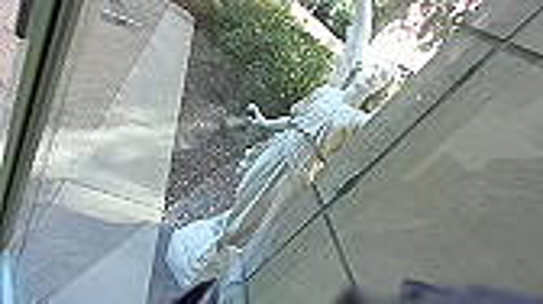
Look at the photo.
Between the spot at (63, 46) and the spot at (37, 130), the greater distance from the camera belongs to the spot at (37, 130).
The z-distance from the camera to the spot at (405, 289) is 0.27 metres.
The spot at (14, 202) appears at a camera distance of 1.00 metres.
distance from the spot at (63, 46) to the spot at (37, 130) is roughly 0.33 metres
